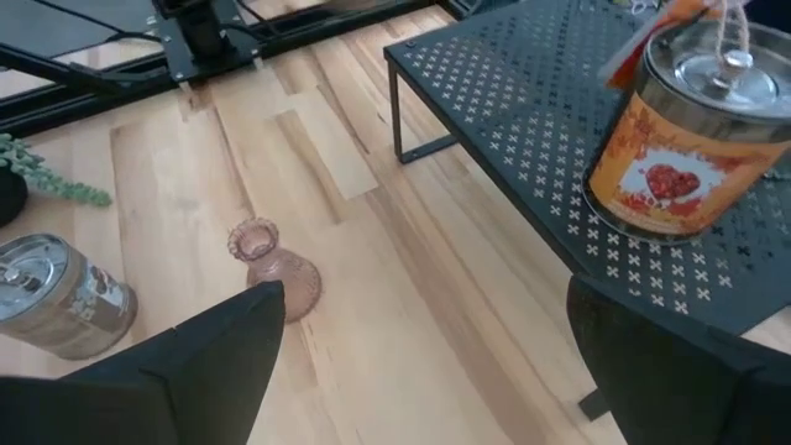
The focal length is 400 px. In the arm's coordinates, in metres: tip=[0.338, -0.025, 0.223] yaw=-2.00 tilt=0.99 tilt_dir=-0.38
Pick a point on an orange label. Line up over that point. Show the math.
Orange label: pixel (671, 177)
Spot straight below the gripper: (429, 435)
Error right in the image ≈ 0.121 m
Error up in the image ≈ 0.084 m
Image right, in the arm's axes = (cos(yaw), sin(yaw)) = (cos(-2.00), sin(-2.00)) = (-0.416, -0.909)
Image up, in the arm's axes = (-sin(yaw), cos(yaw)) = (0.909, -0.416)
Move = error right × image right + error up × image up = 0.121 × (-0.416, -0.909) + 0.084 × (0.909, -0.416) = (0.026, -0.145) m
New position = tip + move = (0.338, -0.025) + (0.026, -0.145) = (0.364, -0.170) m
Distance to move = √(0.026² + (-0.145)²) = 0.147 m
Lined up before the move (within 0.02 m)? 0.147 ≥ 0.02, so no
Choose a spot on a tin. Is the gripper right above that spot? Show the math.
Tin: pixel (67, 307)
Spot straight below the gripper: (429, 435)
Error right in the image ≈ -0.273 m
Error up in the image ≈ 0.078 m
Image right, in the arm's axes = (cos(yaw), sin(yaw)) = (cos(-2.00), sin(-2.00)) = (-0.416, -0.909)
Image up, in the arm's axes = (-sin(yaw), cos(yaw)) = (0.909, -0.416)
Move = error right × image right + error up × image up = -0.273 × (-0.416, -0.909) + 0.078 × (0.909, -0.416) = (0.184, 0.216) m
New position = tip + move = (0.338, -0.025) + (0.184, 0.216) = (0.522, 0.191) m
Distance to move = √(0.184² + 0.216²) = 0.284 m
Lined up (within 0.02 m)? 0.284 ≥ 0.02, so no
